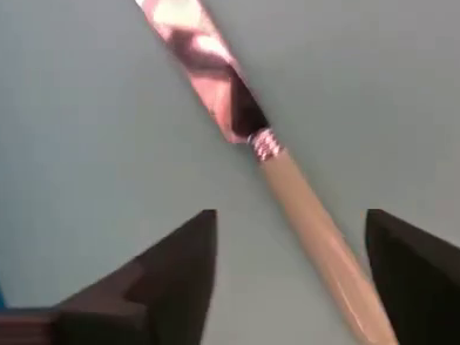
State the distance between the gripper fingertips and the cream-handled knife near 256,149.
Roughly 1.9 in.
